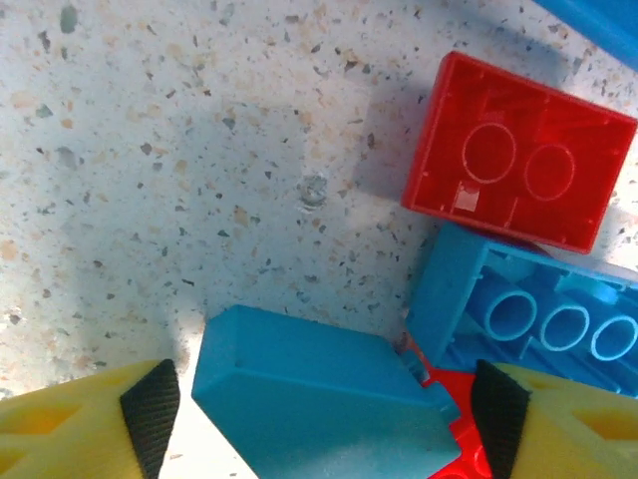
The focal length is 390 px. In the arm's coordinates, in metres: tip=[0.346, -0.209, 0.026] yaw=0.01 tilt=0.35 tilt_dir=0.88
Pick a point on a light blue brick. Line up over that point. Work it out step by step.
Light blue brick: pixel (299, 384)
Where the gripper would land: (324, 381)
Error right in the picture ≈ -0.009 m
Error up in the picture ≈ 0.009 m
Picture right, in the arm's axes = (cos(yaw), sin(yaw)) = (cos(0.01), sin(0.01)) = (1.000, 0.010)
Picture up, in the arm's axes = (-sin(yaw), cos(yaw)) = (-0.010, 1.000)
Move = error right × picture right + error up × picture up = -0.009 × (1.000, 0.010) + 0.009 × (-0.010, 1.000) = (-0.009, 0.009) m
Target = tip + move = (0.346, -0.209) + (-0.009, 0.009) = (0.337, -0.200) m
Distance to move = √((-0.009)² + 0.009²) = 0.013 m
Lined up already (within 0.02 m)? 0.013 < 0.02, so yes
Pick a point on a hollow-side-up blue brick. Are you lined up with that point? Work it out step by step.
Hollow-side-up blue brick: pixel (543, 319)
Where the gripper would land: (324, 381)
Error right in the picture ≈ 0.051 m
Error up in the picture ≈ 0.014 m
Picture right, in the arm's axes = (cos(yaw), sin(yaw)) = (cos(0.01), sin(0.01)) = (1.000, 0.010)
Picture up, in the arm's axes = (-sin(yaw), cos(yaw)) = (-0.010, 1.000)
Move = error right × picture right + error up × picture up = 0.051 × (1.000, 0.010) + 0.014 × (-0.010, 1.000) = (0.051, 0.015) m
Target = tip + move = (0.346, -0.209) + (0.051, 0.015) = (0.397, -0.194) m
Distance to move = √(0.051² + 0.015²) = 0.053 m
Lined up (within 0.02 m)? 0.053 ≥ 0.02, so no
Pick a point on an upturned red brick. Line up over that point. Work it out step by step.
Upturned red brick: pixel (518, 150)
Where the gripper would land: (324, 381)
Error right in the picture ≈ 0.043 m
Error up in the picture ≈ 0.055 m
Picture right, in the arm's axes = (cos(yaw), sin(yaw)) = (cos(0.01), sin(0.01)) = (1.000, 0.010)
Picture up, in the arm's axes = (-sin(yaw), cos(yaw)) = (-0.010, 1.000)
Move = error right × picture right + error up × picture up = 0.043 × (1.000, 0.010) + 0.055 × (-0.010, 1.000) = (0.042, 0.055) m
Target = tip + move = (0.346, -0.209) + (0.042, 0.055) = (0.388, -0.154) m
Distance to move = √(0.042² + 0.055²) = 0.069 m
Lined up already (within 0.02 m)? 0.069 ≥ 0.02, so no
